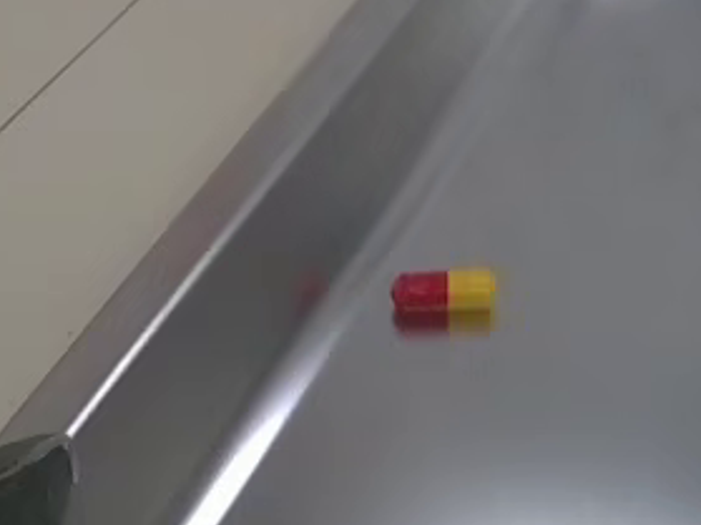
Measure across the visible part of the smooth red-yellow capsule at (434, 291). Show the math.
Physical span ≈ 1.9 cm
Edge pixels: (393, 291), (496, 291)
Span in the image = 496 − 393 = 103 px
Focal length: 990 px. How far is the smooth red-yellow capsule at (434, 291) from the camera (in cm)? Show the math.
Distance from the camera = focal length × physical span ÷ span in the image = 990 × 1.9 ÷ 103 = 18.3 cm
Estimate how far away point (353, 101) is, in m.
0.20
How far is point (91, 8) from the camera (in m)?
0.27
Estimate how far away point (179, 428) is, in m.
0.16
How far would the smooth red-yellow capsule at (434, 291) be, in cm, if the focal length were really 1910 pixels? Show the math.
Distance from the camera = focal length × physical span ÷ span in the image = 1910 × 1.9 ÷ 103 = 35.2 cm
